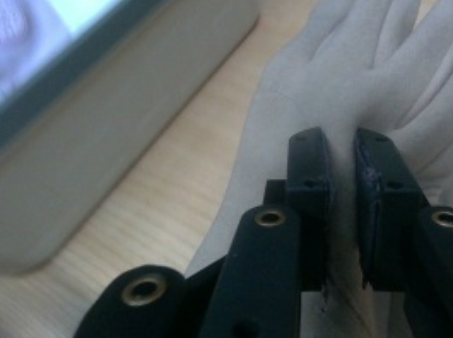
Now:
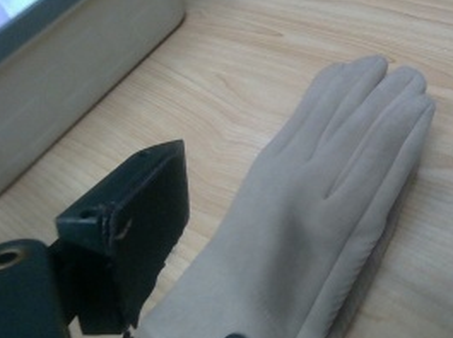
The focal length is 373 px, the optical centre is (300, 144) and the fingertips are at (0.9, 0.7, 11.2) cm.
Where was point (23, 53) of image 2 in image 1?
[102, 67]
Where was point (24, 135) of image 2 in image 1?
[92, 173]
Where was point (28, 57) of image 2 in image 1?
[107, 72]
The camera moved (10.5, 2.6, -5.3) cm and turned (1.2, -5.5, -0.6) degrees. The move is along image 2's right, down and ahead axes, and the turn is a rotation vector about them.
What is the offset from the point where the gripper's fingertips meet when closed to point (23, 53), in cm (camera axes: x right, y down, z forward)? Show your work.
In image 1: (102, 67)
Lens distortion: small
Corrected for the turn = (102, 67) rotated by (-1.2, 5.5, 0.6) degrees = (147, 77)
Shift in x = 147 − 23 = 124 px
Pixels from centre = 147 − 300 = -153 px
Depth = (focal length × move right − pixels from centre × move ahead) / shift = (373 × 10.5 − (-153) × (-5.3)) / 124 = (3916.5 − 810.9) / 124 = 3105.6 / 124 = 25.0 cm
Right of the camera ≈ -18.8 cm
Down from the camera ≈ -6.2 cm
From the fingertips = (right, down, depth) − fingertips = (-18.8, -6.2, 25.0) − (0.9, 0.7, 11.2) = (-19.7, -6.9, 13.8) cm
If I closed now, would that point be between the fingertips? no
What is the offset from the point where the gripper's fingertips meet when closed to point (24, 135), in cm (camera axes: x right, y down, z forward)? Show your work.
In image 1: (92, 173)
Lens distortion: small
Corrected for the turn = (92, 173) rotated by (-1.2, 5.5, 0.6) degrees = (136, 177)
Shift in x = 136 − 24 = 112 px
Pixels from centre = 136 − 300 = -164 px
Depth = (focal length × move right − pixels from centre × move ahead) / shift = (373 × 10.5 − (-164) × (-5.3)) / 112 = (3916.5 − 869.2) / 112 = 3047.3 / 112 = 27.2 cm
Right of the camera ≈ -20.3 cm
Down from the camera ≈ -0.7 cm
From the fingertips = (right, down, depth) − fingertips = (-20.3, -0.7, 27.2) − (0.9, 0.7, 11.2) = (-21.2, -1.4, 16.0) cm
If I closed now, would that point be between the fingertips? no
